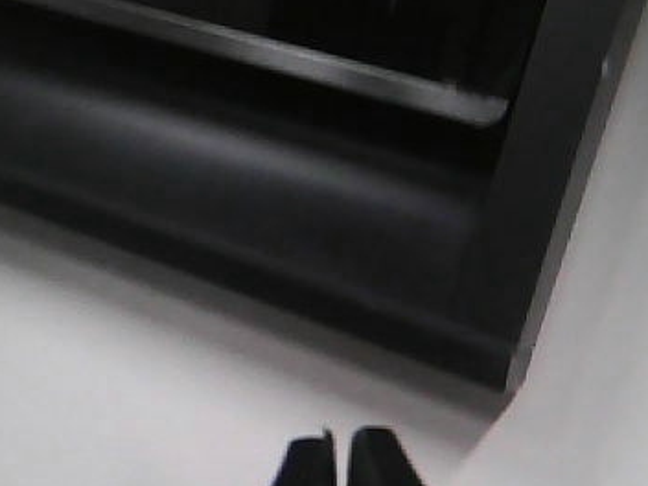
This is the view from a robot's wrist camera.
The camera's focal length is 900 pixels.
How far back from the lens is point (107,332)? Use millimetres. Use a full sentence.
Seen from the camera, point (107,332) lies at a depth of 581 mm.

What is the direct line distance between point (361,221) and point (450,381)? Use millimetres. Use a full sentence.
The distance from point (361,221) to point (450,381) is 103 mm.

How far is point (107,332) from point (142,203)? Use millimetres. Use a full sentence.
Point (107,332) and point (142,203) sit about 110 mm from each other.

